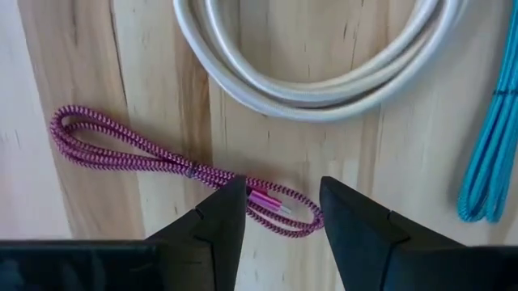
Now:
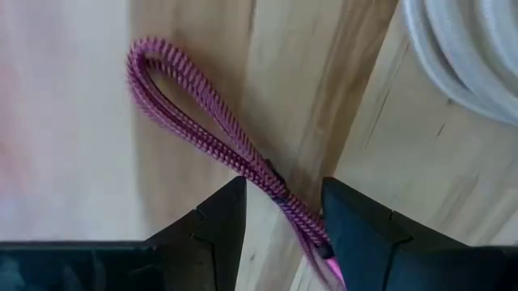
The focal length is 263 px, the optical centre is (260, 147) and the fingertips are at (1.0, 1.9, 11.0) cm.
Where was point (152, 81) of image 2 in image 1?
[74, 137]
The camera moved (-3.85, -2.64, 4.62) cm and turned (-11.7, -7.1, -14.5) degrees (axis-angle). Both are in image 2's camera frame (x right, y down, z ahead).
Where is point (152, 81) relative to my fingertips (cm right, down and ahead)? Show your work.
Same point in image 1: (74, 137)
Lens distortion: too large to triangulate
Depth by eye ≈ 9.9 cm
Right of the camera = (x - centre x) * depth / focal length = (152 - 260) * 9.9 / 263 = -4.1 cm
Down from the camera = (y - centre y) * depth / focal length = (81 - 147) * 9.9 / 263 = -2.5 cm
Offset = (right, down, depth) - fingertips = (-4.1, -2.5, 9.9) - (1.0, 1.9, 11.0) = (-5.1, -4.4, -1.1) cm
Would the fingertips close on that exact spot? no
